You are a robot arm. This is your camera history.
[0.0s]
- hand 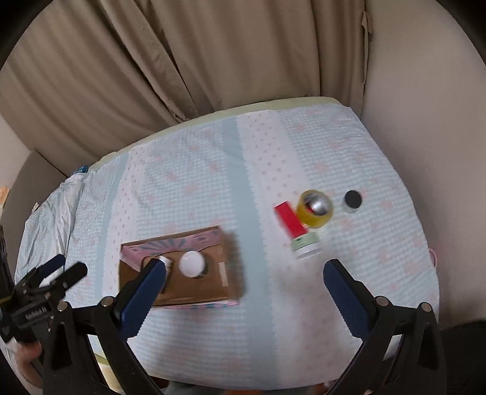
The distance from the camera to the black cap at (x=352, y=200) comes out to 17.3 in.
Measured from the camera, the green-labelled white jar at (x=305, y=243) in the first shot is 16.3 in away.
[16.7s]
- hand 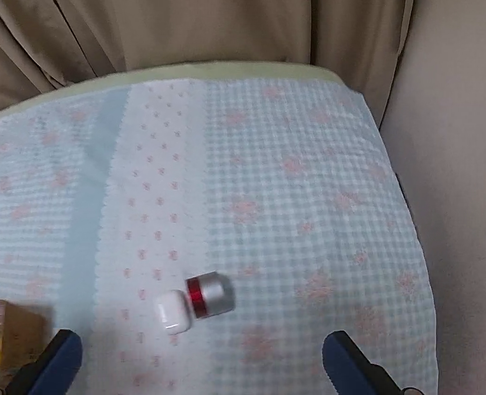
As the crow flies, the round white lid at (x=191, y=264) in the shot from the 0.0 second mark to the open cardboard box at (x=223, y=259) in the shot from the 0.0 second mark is 3.7 in.
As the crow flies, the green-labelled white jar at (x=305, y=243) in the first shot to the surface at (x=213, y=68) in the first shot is 30.8 in.
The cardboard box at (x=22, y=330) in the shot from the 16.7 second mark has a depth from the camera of 10.6 in.
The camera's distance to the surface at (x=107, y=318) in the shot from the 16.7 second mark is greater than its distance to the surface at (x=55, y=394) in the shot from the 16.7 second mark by 10.8 in.
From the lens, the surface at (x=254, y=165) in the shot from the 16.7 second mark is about 18.9 in away.
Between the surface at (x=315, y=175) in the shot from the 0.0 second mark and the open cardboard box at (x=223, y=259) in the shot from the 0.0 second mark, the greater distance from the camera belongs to the surface at (x=315, y=175) in the shot from the 0.0 second mark.
